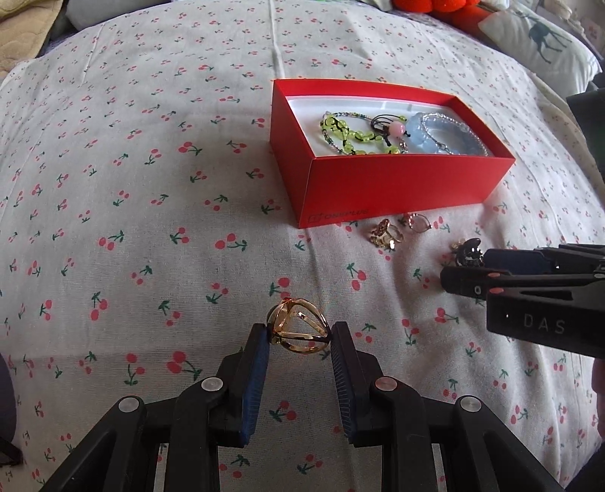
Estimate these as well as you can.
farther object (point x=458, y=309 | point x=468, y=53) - point x=468, y=53
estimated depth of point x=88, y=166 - 175 mm
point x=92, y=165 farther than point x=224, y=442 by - 112 mm
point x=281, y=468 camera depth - 102 mm
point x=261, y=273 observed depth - 157 mm
